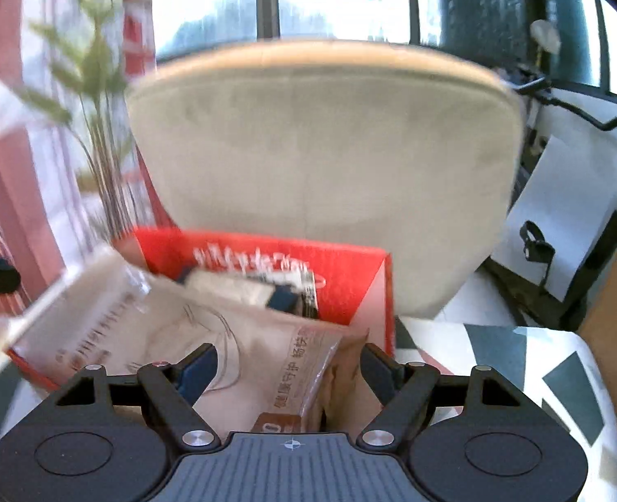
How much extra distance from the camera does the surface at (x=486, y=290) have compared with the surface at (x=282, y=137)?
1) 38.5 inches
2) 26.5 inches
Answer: 1)
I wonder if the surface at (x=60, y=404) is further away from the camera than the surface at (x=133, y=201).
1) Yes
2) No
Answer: 2)
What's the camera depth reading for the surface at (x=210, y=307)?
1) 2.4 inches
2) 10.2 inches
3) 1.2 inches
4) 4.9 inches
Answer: 2)
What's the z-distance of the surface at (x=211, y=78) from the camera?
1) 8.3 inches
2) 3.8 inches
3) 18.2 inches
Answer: 1)
